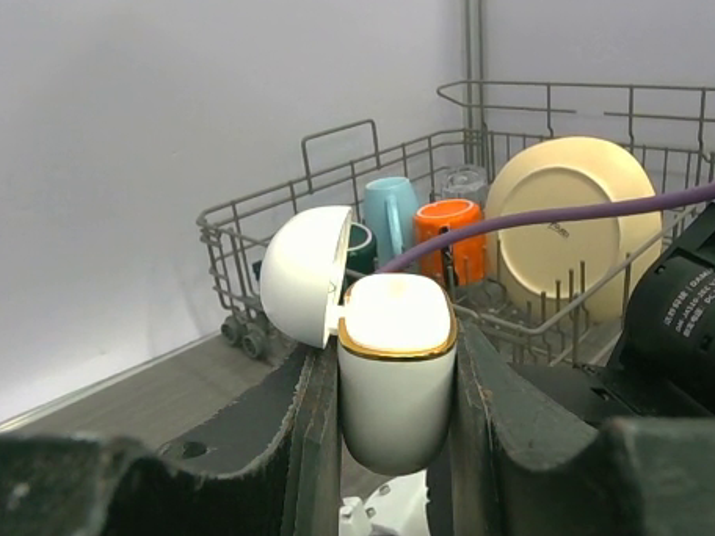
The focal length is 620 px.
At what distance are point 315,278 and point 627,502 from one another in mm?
97

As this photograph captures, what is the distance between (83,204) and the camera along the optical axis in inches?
26.42

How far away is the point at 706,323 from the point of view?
20.3cm

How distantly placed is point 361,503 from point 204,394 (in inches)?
16.19

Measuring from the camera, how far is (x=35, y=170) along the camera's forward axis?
2.080ft

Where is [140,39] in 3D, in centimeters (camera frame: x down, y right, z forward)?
(-24.1, -22.8, 66.2)

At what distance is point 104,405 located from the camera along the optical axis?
2.179 ft

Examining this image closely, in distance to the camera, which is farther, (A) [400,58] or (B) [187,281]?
(A) [400,58]

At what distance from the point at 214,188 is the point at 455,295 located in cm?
31.8

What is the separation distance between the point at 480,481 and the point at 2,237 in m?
0.666

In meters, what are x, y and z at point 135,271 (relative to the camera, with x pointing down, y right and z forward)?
(0.004, -0.252, 0.727)

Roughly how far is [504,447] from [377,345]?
0.147ft

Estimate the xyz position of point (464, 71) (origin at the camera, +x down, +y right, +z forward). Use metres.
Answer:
(-0.323, 0.177, 0.993)

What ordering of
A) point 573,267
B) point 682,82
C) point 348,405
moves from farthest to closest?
point 682,82, point 573,267, point 348,405

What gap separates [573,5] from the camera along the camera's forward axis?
83.4 cm

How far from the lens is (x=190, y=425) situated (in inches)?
24.23

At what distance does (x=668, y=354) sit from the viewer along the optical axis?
8.59 inches

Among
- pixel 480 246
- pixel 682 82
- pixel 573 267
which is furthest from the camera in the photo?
pixel 682 82

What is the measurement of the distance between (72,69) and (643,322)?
23.71 inches

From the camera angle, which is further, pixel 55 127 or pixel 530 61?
pixel 530 61

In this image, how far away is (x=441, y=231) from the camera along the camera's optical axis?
2.314 feet

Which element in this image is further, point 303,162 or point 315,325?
point 303,162

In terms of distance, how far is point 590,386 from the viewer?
215 mm
